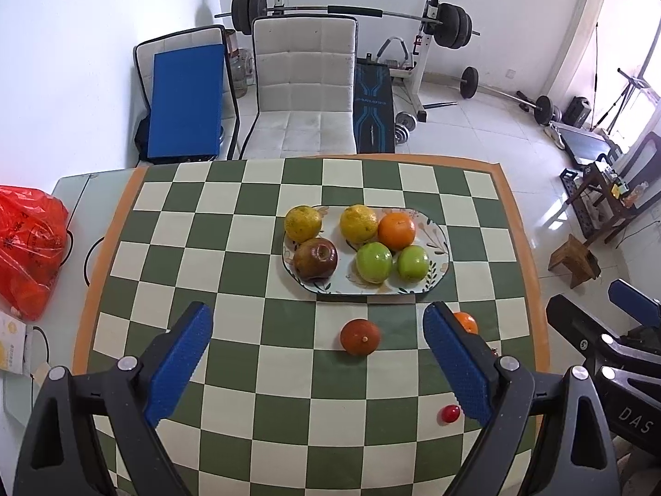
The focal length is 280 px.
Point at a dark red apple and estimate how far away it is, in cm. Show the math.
Pixel: (315, 259)
Edge pixels: (291, 263), (337, 256)
Size in pixels = √((337 - 291)² + (263 - 256)²) = 47 px
Physical size ≈ 6.8 cm
Depth = focal length × physical size / size in pixels = 280 × 6.8 / 47 = 40.5 cm
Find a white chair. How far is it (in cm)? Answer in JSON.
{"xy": [305, 90], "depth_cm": 107.4}
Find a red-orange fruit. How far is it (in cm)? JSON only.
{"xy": [359, 336], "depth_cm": 35.1}
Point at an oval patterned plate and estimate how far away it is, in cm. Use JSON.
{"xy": [438, 238], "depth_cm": 46.3}
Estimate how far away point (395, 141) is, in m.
1.601
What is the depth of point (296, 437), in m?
0.319
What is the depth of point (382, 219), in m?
0.454
